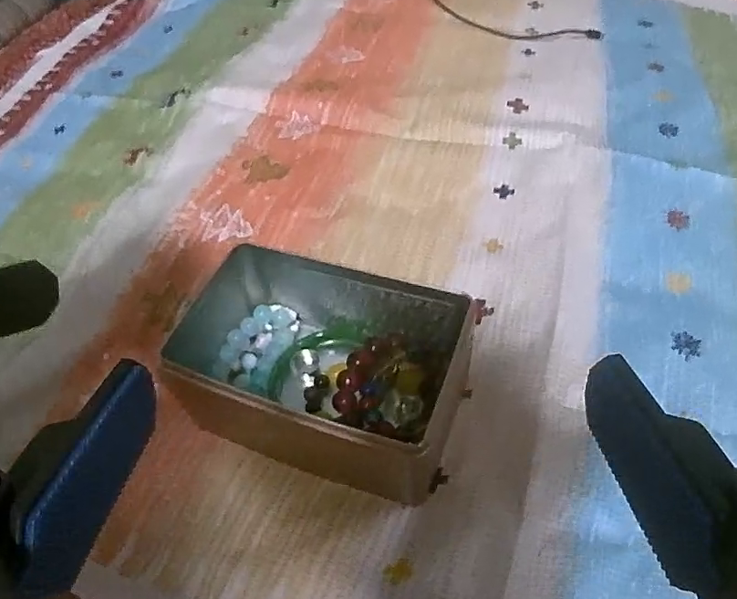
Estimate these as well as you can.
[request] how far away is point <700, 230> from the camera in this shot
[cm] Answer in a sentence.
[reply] Seen from the camera, point <700, 230> lies at a depth of 36.5 centimetres.
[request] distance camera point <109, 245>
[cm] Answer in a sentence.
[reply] Point <109, 245> lies at roughly 39.7 centimetres from the camera.
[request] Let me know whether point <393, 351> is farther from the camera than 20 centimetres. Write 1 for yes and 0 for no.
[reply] 1
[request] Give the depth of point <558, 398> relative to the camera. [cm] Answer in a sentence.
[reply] Point <558, 398> lies at roughly 30.1 centimetres from the camera.
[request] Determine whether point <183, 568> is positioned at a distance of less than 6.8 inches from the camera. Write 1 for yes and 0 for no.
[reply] 0
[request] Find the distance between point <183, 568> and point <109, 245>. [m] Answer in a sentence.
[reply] The distance separating point <183, 568> and point <109, 245> is roughly 0.254 metres.
